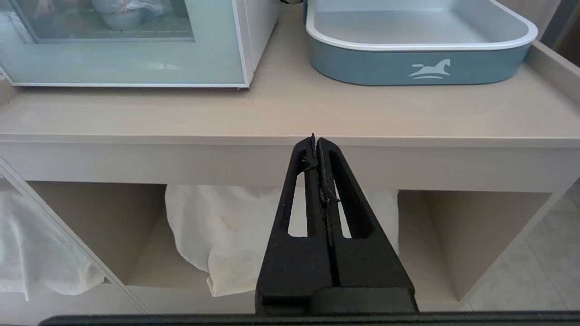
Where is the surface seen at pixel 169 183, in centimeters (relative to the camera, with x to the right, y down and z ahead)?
(-18.3, 3.0, 44.5)

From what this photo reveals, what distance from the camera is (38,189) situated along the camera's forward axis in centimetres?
50.0

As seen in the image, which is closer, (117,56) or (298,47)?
(117,56)

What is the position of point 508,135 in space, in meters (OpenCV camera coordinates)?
(0.260, -0.034, 0.344)

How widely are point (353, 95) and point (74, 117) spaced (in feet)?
1.300

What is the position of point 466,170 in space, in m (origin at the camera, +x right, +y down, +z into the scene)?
(0.234, 0.008, 0.384)

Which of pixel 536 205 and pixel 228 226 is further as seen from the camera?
pixel 228 226

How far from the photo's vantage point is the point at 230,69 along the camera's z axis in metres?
0.404

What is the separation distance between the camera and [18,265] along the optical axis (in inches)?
29.38

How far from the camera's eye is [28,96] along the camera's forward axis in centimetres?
46.0

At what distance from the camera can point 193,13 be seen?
0.362 metres

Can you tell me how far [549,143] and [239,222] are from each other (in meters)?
0.544

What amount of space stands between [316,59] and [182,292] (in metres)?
0.644

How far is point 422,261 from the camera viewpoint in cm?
74.9

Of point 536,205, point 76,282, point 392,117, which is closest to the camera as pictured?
point 392,117

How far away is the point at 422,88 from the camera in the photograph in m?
0.426

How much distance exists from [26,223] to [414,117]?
0.890 metres

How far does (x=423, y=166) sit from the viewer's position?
382mm

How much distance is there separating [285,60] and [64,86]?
36.7 centimetres

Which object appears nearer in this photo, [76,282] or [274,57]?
[274,57]

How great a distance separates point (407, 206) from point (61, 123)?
0.828m

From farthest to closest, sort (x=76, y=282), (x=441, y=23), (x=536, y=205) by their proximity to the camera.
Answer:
(x=76, y=282) → (x=441, y=23) → (x=536, y=205)

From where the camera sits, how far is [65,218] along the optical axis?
557mm
